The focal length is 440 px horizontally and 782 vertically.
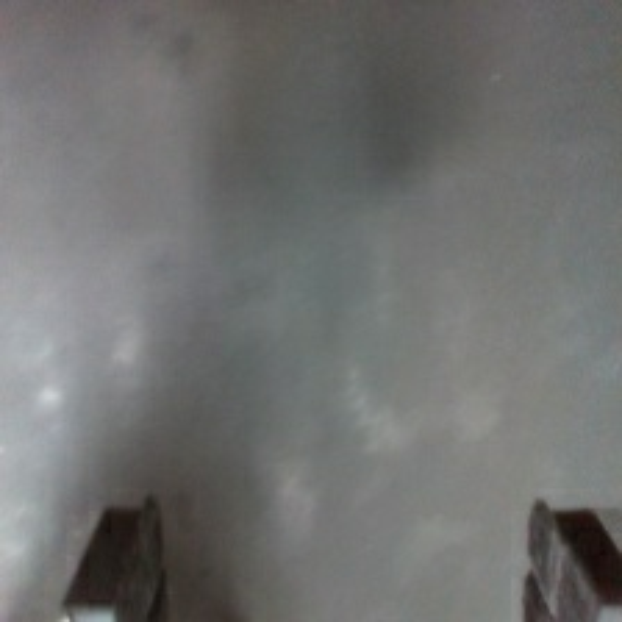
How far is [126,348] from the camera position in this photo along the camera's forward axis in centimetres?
11.6

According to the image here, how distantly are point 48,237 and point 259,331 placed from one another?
52 millimetres

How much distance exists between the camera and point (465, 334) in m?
0.129

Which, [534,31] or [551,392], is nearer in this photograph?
[534,31]

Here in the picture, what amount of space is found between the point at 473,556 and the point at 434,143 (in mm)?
85

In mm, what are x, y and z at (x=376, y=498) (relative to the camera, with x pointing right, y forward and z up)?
(19, 139, -34)

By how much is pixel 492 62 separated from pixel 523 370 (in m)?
0.055

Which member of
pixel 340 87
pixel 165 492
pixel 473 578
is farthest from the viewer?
pixel 473 578

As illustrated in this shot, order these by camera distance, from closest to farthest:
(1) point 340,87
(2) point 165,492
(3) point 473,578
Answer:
(1) point 340,87
(2) point 165,492
(3) point 473,578

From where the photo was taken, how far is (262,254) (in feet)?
0.374

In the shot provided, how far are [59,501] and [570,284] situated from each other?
0.151 m

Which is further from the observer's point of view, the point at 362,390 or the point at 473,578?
the point at 473,578

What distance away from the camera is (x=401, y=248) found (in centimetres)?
11.9

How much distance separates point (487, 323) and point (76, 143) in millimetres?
111

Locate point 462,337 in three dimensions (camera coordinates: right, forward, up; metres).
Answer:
(0.043, 0.129, -0.005)

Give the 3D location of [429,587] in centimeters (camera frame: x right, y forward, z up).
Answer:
(3.9, 15.2, -5.5)

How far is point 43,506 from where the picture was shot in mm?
124

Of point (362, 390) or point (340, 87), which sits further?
point (362, 390)

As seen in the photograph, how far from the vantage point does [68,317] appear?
0.365 ft

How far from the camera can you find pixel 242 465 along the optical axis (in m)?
0.130

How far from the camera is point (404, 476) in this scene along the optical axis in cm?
13.9

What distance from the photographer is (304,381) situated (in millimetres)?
125
